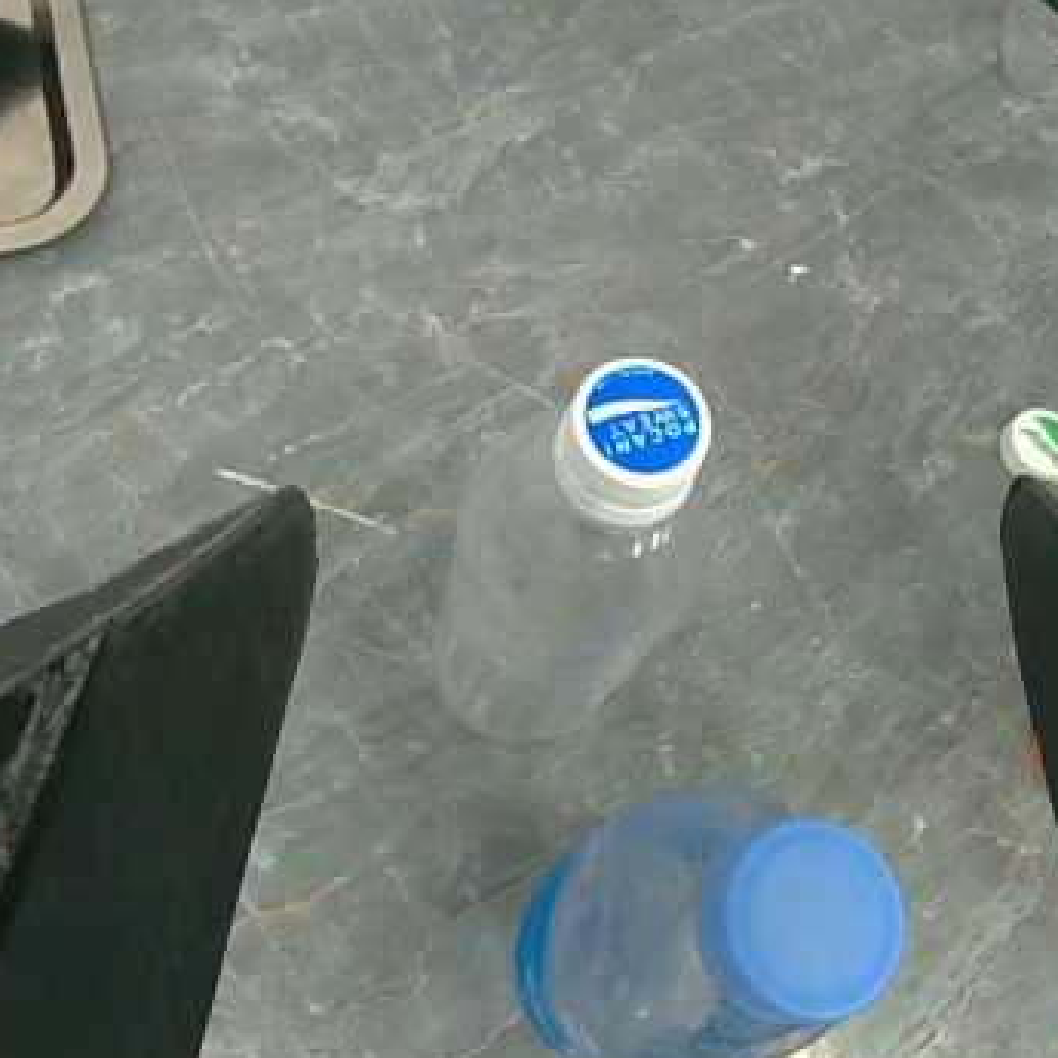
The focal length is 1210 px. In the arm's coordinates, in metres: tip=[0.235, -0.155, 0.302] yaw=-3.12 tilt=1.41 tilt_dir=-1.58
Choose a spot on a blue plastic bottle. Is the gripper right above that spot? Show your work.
Blue plastic bottle: at (709, 930)
Spot straight below the gripper: (485, 860)
Error right in the image ≈ 0.026 m
Error up in the image ≈ -0.040 m
Image right, in the arm's axes = (cos(yaw), sin(yaw)) = (cos(-3.12), sin(-3.12)) = (-1.000, -0.022)
Image up, in the arm's axes = (-sin(yaw), cos(yaw)) = (0.022, -1.000)
Move = error right × image right + error up × image up = 0.026 × (-1.000, -0.022) + (-0.040) × (0.022, -1.000) = (-0.027, 0.039) m
New position = tip + move = (0.235, -0.155) + (-0.027, 0.039) = (0.208, -0.116) m
Distance to move = √((-0.027)² + 0.039²) = 0.047 m
Lined up (within 0.02 m)? 0.047 ≥ 0.02, so no
